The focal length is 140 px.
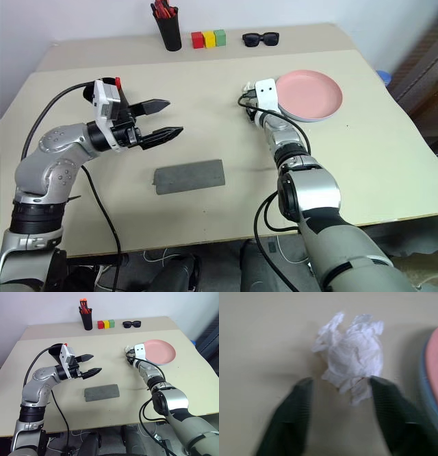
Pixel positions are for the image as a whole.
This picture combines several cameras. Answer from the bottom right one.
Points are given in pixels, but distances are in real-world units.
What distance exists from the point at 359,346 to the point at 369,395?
0.04 metres

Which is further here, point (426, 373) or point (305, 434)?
point (426, 373)

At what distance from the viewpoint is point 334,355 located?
10.5cm

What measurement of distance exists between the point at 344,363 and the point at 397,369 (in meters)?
0.07

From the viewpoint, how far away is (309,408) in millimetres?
80

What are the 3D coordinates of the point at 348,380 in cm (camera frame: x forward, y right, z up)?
(10.5, 1.7, -0.5)

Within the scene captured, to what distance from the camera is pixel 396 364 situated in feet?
0.46

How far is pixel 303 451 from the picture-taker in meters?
0.07

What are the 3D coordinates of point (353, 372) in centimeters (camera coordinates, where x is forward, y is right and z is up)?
(10.1, 2.0, 0.1)

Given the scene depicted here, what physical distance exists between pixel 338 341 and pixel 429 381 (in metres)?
0.08

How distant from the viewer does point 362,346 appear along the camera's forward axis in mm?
103

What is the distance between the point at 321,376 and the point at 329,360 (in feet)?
0.07

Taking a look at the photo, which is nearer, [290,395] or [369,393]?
[290,395]

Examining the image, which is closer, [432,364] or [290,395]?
[290,395]

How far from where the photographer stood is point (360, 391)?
0.360 feet

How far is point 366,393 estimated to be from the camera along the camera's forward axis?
109 mm

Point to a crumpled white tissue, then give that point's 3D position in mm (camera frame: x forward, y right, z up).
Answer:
(350, 363), at (101, 18, 8)

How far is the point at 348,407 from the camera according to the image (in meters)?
0.11
